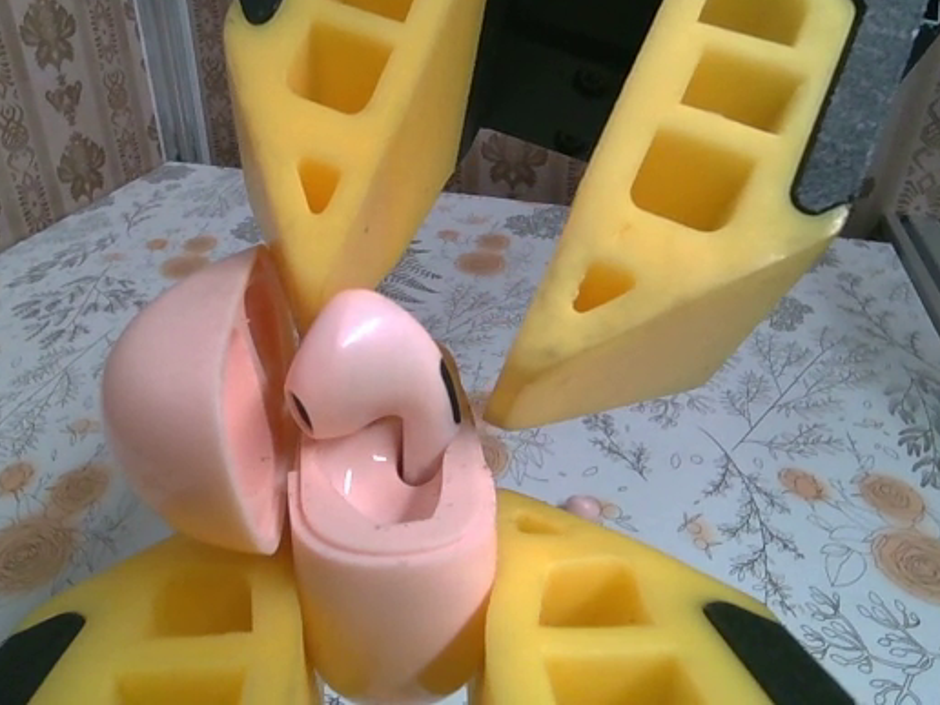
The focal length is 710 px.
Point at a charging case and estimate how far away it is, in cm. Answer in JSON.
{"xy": [392, 551], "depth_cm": 6.2}
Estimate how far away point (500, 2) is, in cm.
11.8
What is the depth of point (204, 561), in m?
0.07
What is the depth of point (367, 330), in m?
0.07
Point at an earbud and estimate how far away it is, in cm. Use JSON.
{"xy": [365, 378], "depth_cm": 7.4}
